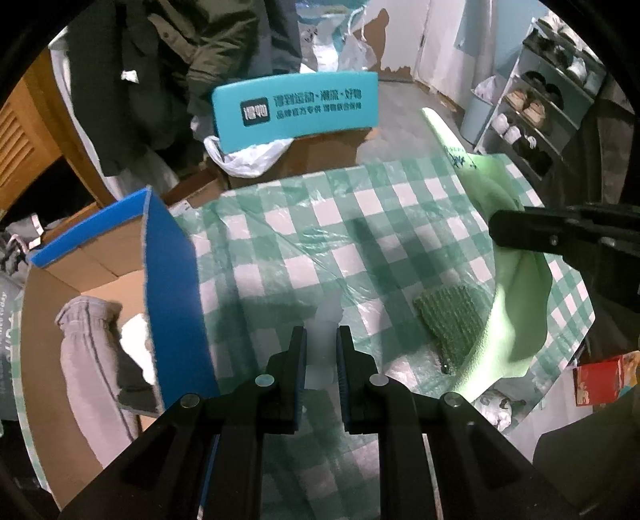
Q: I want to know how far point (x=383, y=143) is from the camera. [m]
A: 0.936m
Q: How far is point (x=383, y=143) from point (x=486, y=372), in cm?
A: 105.3cm
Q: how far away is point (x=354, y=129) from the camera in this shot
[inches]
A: 18.5in
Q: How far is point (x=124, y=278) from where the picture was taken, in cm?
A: 24.4cm
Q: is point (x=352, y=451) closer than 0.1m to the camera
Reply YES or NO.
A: NO
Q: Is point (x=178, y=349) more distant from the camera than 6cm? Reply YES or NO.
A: YES
